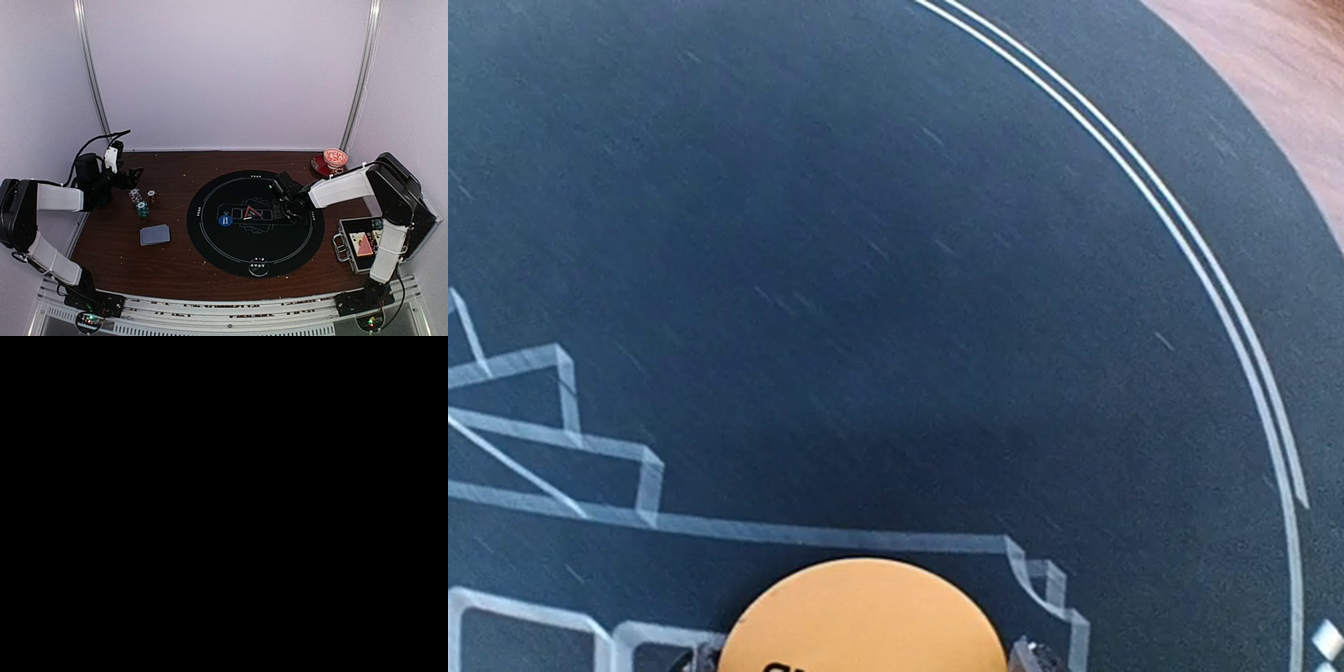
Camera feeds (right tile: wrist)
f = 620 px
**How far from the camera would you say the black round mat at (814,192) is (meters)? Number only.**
0.117

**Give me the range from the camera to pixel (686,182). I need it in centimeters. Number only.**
11.4

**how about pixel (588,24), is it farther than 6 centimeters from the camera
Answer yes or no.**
Yes

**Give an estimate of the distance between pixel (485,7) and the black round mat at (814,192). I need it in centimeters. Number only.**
10.7

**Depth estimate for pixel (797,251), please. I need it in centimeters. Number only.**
11.3

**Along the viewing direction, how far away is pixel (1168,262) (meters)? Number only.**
0.124

